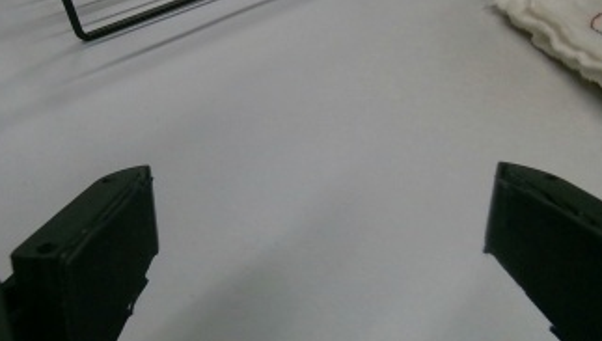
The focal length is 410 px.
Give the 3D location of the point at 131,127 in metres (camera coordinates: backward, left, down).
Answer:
(-0.182, 0.078, -0.020)

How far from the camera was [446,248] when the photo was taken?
16.6cm

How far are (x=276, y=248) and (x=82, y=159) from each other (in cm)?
9.1

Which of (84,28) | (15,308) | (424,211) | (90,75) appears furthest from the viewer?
(84,28)

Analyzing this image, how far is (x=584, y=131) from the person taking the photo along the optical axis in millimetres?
220

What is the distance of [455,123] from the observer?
21.0 centimetres

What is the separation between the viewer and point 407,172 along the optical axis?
0.187m

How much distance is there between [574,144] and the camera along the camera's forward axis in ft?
0.698

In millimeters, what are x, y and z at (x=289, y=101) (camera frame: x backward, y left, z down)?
(-205, 6, -35)

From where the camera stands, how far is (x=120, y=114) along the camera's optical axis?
0.607 feet

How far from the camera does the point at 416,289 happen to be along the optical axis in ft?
0.505

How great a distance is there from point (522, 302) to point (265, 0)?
216 mm

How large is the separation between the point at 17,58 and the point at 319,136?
0.525ft

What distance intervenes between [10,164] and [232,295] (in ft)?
0.356

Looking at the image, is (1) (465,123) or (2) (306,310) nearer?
(2) (306,310)

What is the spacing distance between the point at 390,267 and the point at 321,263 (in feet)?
0.088

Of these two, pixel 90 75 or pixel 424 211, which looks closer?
pixel 424 211

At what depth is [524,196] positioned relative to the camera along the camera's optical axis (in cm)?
8.4

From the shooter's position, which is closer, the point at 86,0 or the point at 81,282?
the point at 81,282

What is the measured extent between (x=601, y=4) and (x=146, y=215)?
13.43 inches

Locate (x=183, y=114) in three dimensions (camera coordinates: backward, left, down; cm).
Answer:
(-19.0, 5.6, -2.7)

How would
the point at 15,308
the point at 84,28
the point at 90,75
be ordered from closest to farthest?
the point at 15,308 → the point at 90,75 → the point at 84,28

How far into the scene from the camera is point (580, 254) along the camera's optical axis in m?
0.074
